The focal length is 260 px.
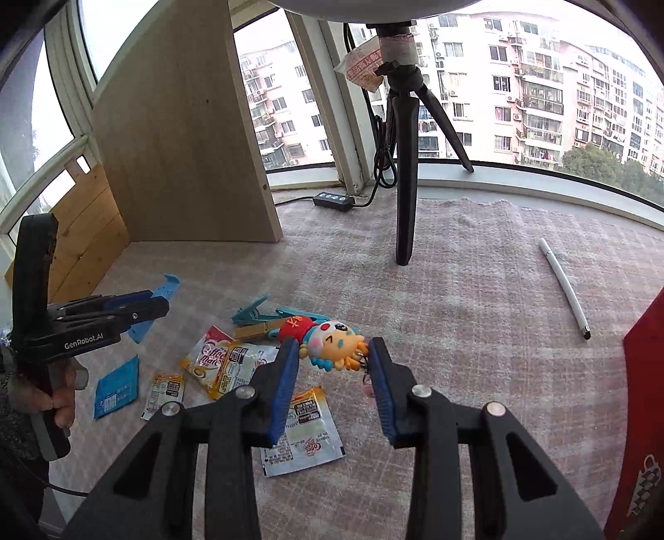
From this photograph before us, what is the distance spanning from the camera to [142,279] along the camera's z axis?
38.2 centimetres

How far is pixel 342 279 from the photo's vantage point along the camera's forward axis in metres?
0.25

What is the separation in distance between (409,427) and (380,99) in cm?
37.4

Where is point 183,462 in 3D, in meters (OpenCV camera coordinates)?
(-0.042, 0.052, 0.048)

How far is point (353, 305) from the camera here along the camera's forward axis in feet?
0.75

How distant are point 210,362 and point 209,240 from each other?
0.24 metres

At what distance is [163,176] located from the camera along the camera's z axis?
338 millimetres

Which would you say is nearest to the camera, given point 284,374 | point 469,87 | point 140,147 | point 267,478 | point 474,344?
point 284,374

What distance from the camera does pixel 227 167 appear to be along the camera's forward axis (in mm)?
280

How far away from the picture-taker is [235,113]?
231mm

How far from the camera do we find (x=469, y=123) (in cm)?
26.9

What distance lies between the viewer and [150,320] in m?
0.18

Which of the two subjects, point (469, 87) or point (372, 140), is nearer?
point (469, 87)

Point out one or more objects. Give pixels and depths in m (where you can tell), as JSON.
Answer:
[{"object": "white pen", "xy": [565, 287]}, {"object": "red box", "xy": [648, 395]}, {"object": "blue sachet", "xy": [116, 384]}, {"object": "colourful doll keychain", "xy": [328, 332], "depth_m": 0.129}]

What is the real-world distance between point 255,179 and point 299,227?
0.09 metres

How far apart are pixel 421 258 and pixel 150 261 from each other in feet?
1.61

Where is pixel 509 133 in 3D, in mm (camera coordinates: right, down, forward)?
(245, -200, 250)

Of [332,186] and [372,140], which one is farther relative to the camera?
[332,186]
